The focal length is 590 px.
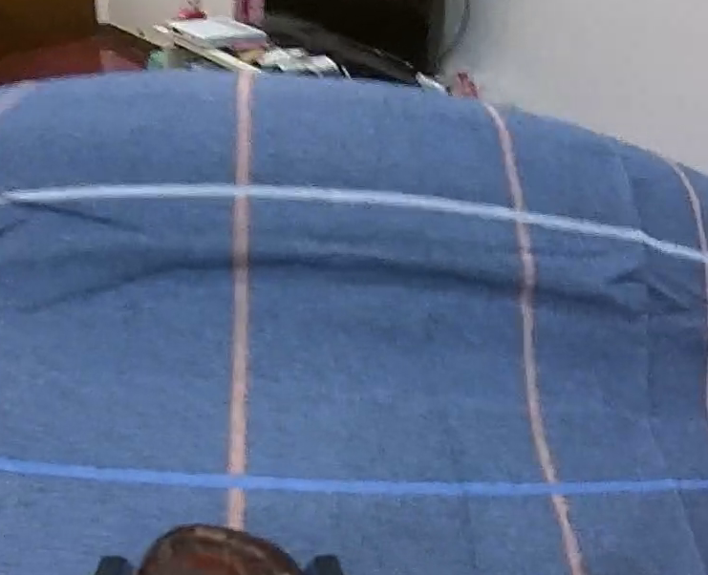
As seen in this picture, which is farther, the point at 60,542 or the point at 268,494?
the point at 268,494

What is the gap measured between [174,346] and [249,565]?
82 millimetres

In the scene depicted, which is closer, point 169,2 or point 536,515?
point 536,515

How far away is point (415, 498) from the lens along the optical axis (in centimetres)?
14.4

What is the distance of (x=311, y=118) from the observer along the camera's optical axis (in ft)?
0.623

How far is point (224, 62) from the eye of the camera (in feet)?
5.537

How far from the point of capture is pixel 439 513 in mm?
142

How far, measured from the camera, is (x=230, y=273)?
6.79 inches

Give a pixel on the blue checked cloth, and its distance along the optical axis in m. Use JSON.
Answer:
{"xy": [235, 348], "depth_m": 0.165}

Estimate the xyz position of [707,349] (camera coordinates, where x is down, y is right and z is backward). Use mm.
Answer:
(14, 141, -201)

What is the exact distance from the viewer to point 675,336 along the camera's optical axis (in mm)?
197

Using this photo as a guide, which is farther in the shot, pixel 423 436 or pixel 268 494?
pixel 423 436

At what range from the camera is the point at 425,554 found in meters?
0.132

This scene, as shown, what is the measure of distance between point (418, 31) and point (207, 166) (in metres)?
1.370

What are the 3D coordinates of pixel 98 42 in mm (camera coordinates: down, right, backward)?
(-1830, -1646, -3626)

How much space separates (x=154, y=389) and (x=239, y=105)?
99 millimetres

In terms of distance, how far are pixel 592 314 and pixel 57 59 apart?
3907 millimetres

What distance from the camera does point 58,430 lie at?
0.448 feet
